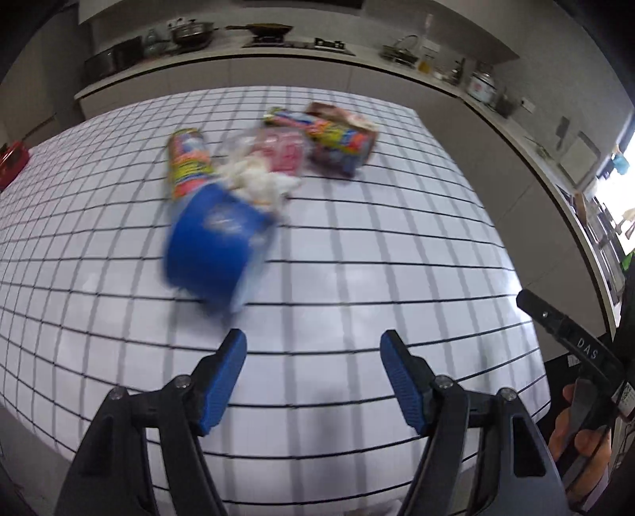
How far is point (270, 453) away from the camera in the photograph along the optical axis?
5.14 inches

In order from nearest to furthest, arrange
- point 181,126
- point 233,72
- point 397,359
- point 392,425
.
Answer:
1. point 397,359
2. point 392,425
3. point 181,126
4. point 233,72

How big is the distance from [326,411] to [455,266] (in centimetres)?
20.1

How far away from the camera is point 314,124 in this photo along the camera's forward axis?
0.249 m

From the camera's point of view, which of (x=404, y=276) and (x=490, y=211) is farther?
(x=490, y=211)

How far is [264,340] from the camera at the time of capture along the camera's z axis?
17.4cm

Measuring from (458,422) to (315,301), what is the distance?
15.0 cm

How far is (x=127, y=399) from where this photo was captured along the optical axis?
59 mm

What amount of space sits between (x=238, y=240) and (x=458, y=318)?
20.9cm

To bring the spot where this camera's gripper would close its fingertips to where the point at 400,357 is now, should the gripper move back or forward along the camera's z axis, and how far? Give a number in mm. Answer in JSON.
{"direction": "back", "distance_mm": 40}

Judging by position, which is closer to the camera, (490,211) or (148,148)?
(148,148)

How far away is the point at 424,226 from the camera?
0.848ft

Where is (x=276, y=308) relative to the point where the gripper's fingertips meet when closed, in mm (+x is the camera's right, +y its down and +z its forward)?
(-26, -5, 57)

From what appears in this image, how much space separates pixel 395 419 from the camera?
152mm

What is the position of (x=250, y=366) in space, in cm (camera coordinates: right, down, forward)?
(-4.3, 7.0, 16.2)

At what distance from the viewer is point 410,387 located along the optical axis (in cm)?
7.6

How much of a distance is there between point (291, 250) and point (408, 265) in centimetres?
11.5

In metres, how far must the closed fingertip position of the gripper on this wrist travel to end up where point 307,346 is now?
0.050

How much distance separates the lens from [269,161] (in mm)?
216

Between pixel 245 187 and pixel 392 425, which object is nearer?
pixel 392 425

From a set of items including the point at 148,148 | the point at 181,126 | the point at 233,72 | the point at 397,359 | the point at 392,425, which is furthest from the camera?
the point at 233,72

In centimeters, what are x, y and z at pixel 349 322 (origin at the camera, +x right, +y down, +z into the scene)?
(3.2, 4.2, 18.9)

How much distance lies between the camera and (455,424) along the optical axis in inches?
2.03

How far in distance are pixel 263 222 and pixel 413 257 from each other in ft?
0.526

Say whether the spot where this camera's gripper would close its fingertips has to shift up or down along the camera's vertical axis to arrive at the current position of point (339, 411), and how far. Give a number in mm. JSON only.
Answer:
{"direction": "down", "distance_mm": 67}

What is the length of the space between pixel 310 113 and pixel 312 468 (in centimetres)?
38.0

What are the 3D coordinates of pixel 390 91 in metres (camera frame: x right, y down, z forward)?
(0.556, -1.224, 1.261)
